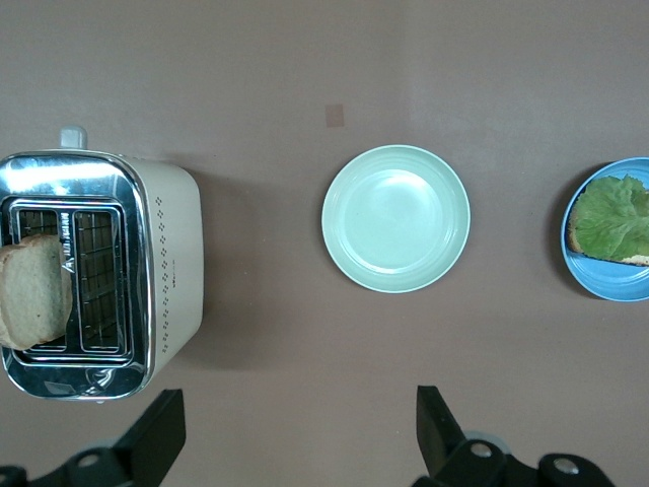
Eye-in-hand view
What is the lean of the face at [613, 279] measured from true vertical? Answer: 78 deg
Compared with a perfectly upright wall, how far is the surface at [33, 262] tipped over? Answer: 12 deg
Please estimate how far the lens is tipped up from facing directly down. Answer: 7 deg
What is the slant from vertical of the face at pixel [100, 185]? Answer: 87 deg
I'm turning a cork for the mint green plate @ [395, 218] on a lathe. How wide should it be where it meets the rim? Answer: 0.18 m
